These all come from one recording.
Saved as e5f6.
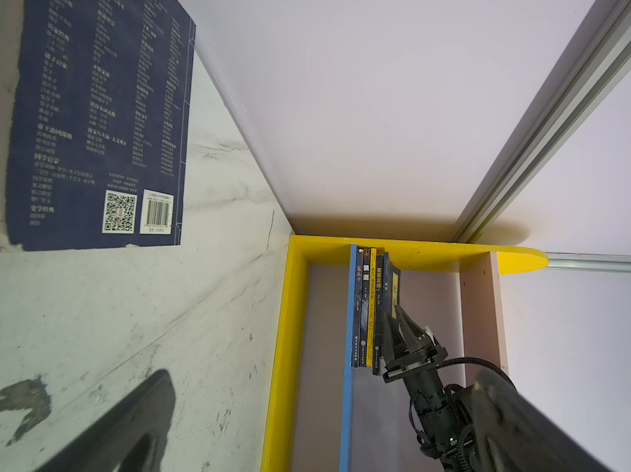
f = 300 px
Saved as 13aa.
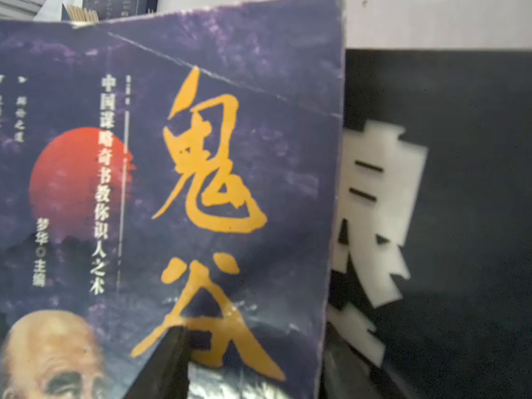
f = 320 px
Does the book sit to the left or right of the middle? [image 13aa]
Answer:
left
